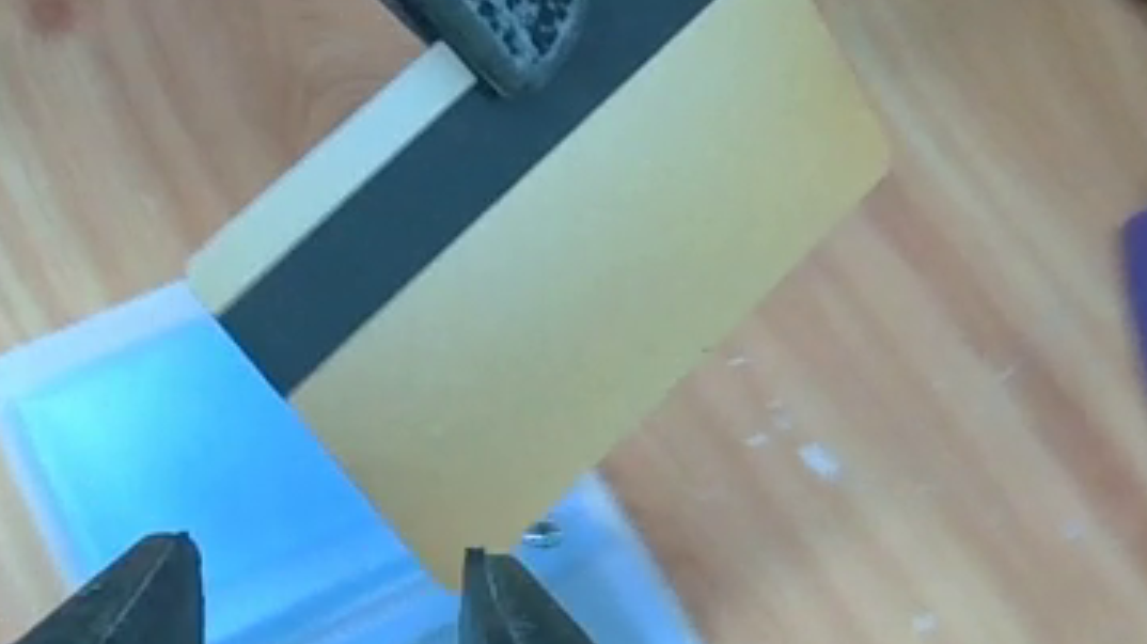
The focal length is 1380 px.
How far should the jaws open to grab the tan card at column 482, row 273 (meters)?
Just about 0.049 meters.
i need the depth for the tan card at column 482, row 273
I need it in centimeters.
The tan card at column 482, row 273 sits about 15.7 centimeters away.
